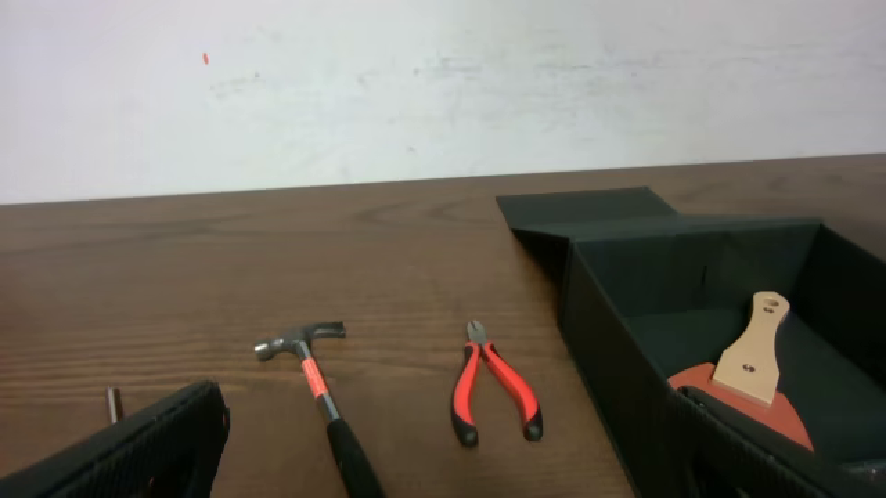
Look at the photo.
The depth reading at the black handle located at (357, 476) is 24.9 cm.
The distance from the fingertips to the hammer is 27.4 cm.
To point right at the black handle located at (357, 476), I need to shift 4.9 cm left and 15.0 cm down.
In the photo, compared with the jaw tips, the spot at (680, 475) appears lower.
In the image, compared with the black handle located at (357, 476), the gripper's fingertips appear higher.
